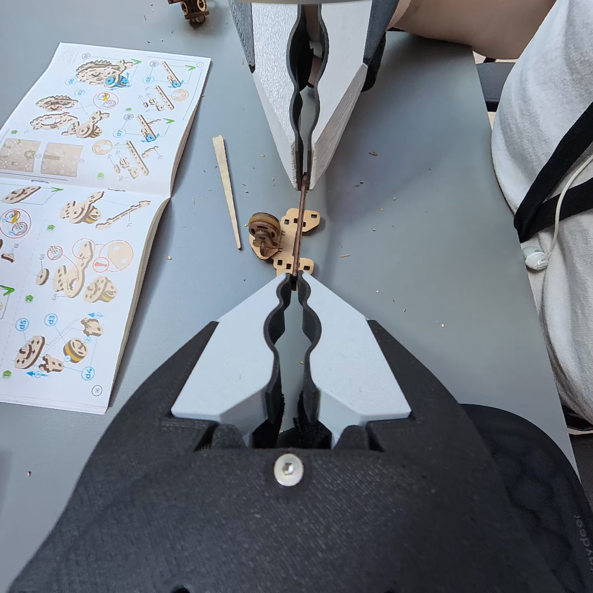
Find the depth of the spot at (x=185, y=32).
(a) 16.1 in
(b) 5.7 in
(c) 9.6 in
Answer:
(c) 9.6 in
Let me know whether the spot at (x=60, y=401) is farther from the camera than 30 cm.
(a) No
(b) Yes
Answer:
(a) No
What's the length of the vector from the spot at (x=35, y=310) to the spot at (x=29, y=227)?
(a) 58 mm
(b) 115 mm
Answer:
(a) 58 mm
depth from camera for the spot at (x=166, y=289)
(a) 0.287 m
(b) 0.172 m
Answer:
(b) 0.172 m
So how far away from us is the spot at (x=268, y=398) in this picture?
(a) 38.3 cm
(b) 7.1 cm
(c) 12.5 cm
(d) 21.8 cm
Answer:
(b) 7.1 cm
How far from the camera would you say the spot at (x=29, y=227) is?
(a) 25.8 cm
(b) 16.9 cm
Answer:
(b) 16.9 cm
